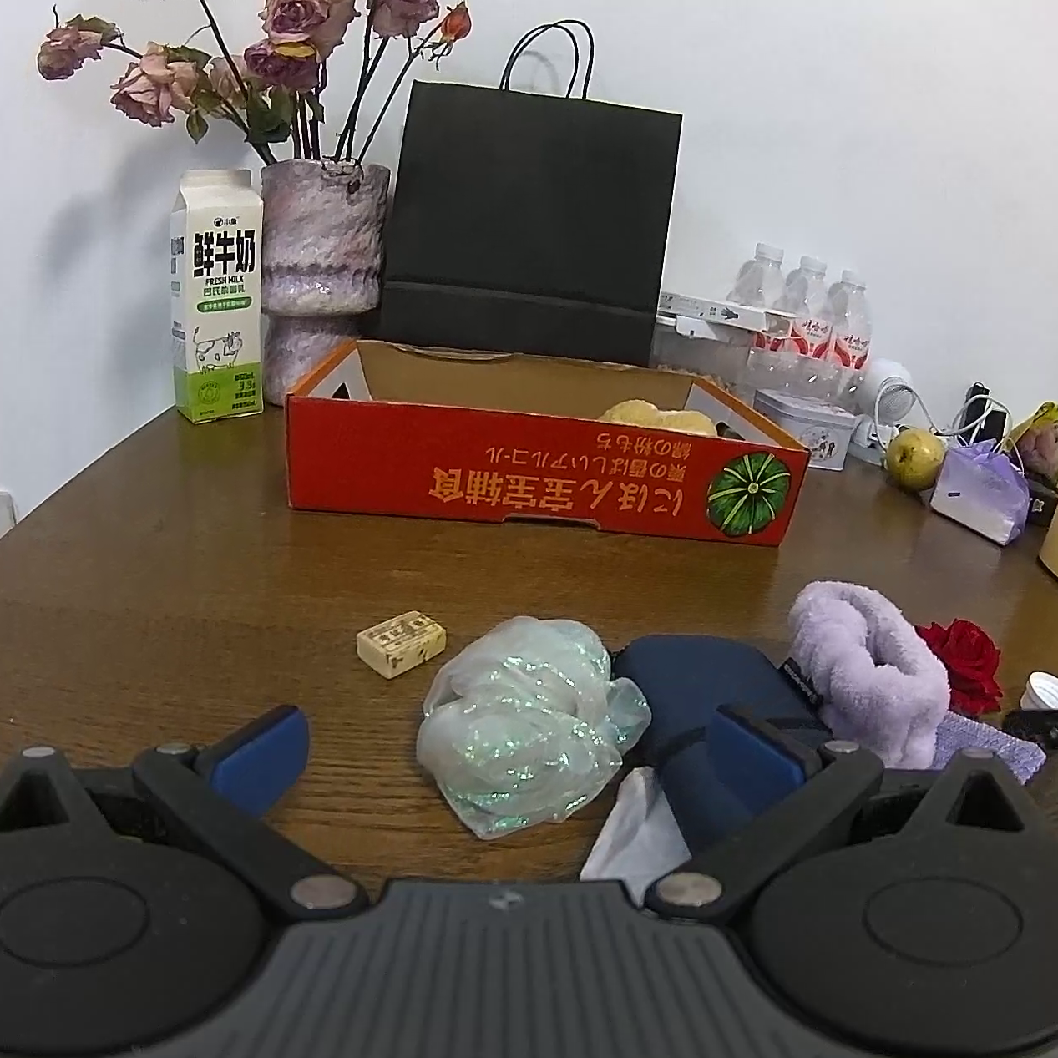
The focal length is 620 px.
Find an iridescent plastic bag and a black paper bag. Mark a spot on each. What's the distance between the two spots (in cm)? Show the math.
Iridescent plastic bag: at (527, 729), depth ~ 16.5 cm
Black paper bag: at (527, 231), depth ~ 50.7 cm
Offset in the image plane ~ 34.0 cm
Depth offset = 50.7 - 16.5 = 34.2 cm
Straight-line distance = sqrt(offset in the image plane**2 + depth offset**2) = sqrt(34.0**2 + 34.2**2) = 48.2 cm
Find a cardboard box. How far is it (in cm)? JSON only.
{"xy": [402, 431], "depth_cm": 34.3}
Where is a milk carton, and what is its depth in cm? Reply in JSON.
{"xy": [216, 213], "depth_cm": 43.0}
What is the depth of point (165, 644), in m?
0.239
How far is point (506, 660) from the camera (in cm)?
17.6
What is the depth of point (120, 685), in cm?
21.2
